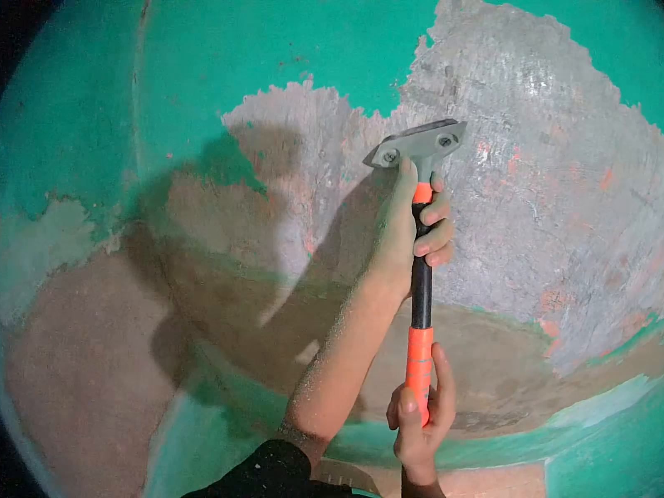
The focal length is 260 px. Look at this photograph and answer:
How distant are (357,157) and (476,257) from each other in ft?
0.681

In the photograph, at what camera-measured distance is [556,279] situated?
0.287 meters

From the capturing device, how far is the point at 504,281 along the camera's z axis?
0.320 metres

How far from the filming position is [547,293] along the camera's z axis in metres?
0.303

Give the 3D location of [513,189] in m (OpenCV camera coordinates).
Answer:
(0.217, -0.076, 0.246)

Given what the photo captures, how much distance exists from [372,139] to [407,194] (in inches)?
3.64

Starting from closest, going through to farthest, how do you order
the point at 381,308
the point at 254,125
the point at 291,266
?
the point at 381,308 < the point at 254,125 < the point at 291,266

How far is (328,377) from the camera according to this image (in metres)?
0.259

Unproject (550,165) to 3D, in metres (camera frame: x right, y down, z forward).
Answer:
(0.259, -0.106, 0.211)

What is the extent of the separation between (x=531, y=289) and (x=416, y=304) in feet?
0.820

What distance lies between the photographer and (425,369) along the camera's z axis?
0.217 meters

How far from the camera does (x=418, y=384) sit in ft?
0.695

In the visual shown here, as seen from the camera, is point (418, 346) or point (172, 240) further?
point (172, 240)

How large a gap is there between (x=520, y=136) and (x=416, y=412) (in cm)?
31.8

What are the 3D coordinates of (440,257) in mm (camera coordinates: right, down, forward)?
(99, 7, 218)

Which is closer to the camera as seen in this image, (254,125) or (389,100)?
(389,100)

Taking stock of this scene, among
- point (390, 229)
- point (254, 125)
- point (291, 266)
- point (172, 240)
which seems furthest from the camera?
point (172, 240)

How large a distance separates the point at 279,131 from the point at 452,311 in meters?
0.367

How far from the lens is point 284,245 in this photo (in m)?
0.384

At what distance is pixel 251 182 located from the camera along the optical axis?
33.6 cm

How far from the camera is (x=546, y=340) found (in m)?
0.354

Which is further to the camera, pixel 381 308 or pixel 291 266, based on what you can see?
pixel 291 266

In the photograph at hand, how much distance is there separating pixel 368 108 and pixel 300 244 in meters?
0.210
